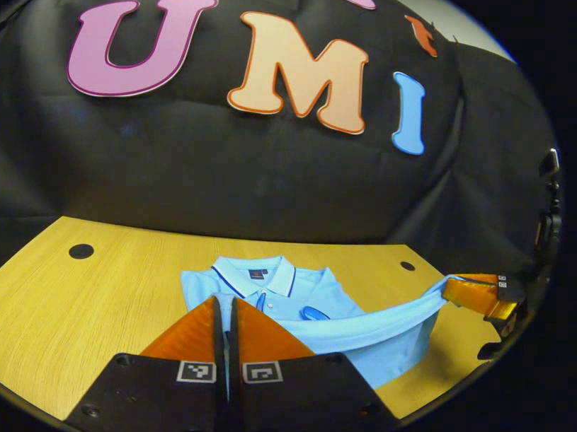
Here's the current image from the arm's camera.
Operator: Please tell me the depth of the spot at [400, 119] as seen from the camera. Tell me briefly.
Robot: Looks like 20.3 inches.
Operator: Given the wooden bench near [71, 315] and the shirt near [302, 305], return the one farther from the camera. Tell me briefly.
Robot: the shirt
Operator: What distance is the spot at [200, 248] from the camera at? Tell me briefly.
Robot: Around 17.7 inches.
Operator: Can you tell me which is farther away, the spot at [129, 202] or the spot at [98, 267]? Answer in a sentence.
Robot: That would be the spot at [129, 202].
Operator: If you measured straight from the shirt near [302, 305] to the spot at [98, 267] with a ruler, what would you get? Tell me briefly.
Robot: About 14.5 inches.
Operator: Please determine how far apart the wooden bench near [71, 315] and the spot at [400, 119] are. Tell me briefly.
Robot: Estimated: 32.6 inches.
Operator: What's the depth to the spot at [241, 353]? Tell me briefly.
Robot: Estimated at 3.2 inches.
